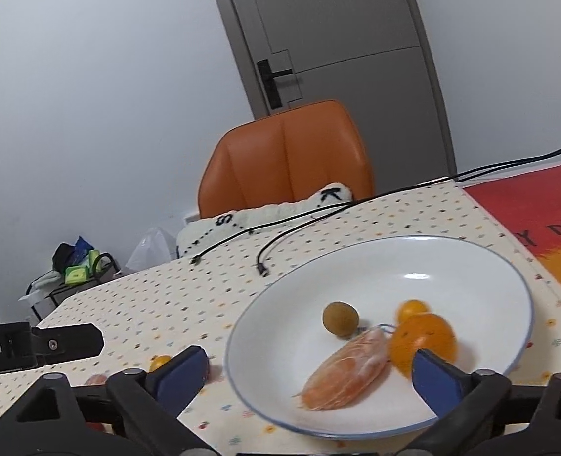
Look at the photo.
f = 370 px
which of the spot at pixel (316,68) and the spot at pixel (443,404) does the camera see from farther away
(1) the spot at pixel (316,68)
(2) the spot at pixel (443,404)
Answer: 1
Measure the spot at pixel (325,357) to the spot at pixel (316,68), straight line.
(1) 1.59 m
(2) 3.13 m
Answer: 1
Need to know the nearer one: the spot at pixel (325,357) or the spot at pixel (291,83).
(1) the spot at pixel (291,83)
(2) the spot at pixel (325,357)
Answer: 2
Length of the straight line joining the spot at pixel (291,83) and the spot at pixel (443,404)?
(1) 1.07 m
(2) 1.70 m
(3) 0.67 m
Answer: 2
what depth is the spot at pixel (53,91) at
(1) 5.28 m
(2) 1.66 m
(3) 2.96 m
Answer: 2
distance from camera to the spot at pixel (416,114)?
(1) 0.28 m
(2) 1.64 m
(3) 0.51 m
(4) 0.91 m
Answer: 2
